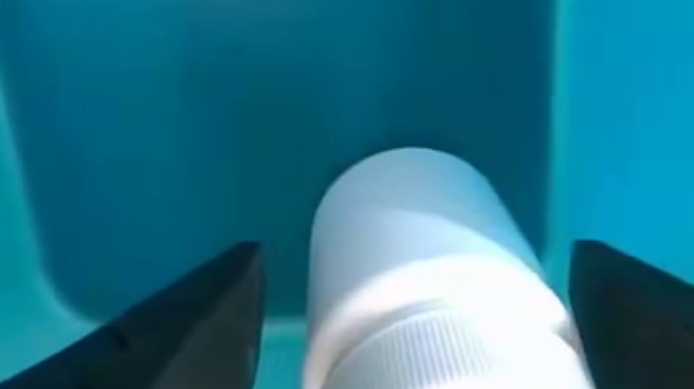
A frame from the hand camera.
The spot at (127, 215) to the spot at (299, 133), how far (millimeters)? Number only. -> 40
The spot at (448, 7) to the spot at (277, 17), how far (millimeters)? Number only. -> 32
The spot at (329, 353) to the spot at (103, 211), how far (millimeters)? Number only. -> 71
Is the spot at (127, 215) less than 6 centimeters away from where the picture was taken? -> no
